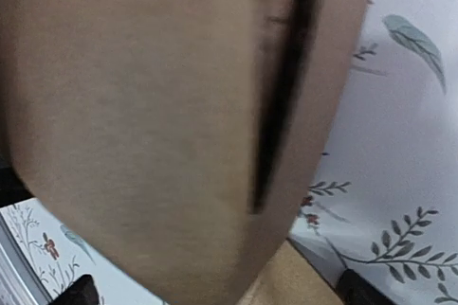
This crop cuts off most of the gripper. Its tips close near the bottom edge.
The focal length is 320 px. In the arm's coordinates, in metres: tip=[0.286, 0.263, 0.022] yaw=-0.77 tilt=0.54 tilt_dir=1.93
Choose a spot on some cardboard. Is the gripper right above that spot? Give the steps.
Cardboard: pixel (101, 29)
Going straight down, the gripper lands at: (244, 259)
Error right in the image ≈ 0.002 m
Error up in the image ≈ 0.076 m
Image right, in the arm's axes = (cos(yaw), sin(yaw)) = (cos(-0.77), sin(-0.77)) = (0.718, -0.696)
Image up, in the arm's axes = (-sin(yaw), cos(yaw)) = (0.696, 0.718)
Move = error right * image right + error up * image up = 0.002 * (0.718, -0.696) + 0.076 * (0.696, 0.718) = (0.054, 0.053) m
Target = tip + move = (0.286, 0.263) + (0.054, 0.053) = (0.340, 0.316) m
Length of the move = sqrt(0.054^2 + 0.053^2) = 0.076 m
Lined up (within 0.02 m)? 0.076 >= 0.02, so no
